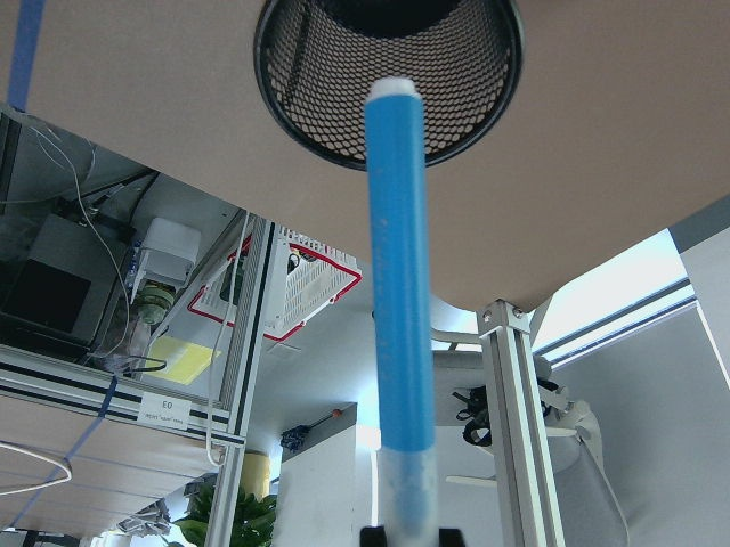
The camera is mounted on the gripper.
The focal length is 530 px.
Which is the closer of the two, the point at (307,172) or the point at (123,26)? The point at (123,26)
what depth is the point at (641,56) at 29.4 cm
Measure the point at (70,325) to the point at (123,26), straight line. 122.7 cm
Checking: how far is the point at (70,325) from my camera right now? 131.7 cm
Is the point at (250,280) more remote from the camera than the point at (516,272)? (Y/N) Y
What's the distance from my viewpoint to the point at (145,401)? 90.0 cm
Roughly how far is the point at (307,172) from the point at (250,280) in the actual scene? 84.3 cm
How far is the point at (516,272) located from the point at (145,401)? 70.3 cm
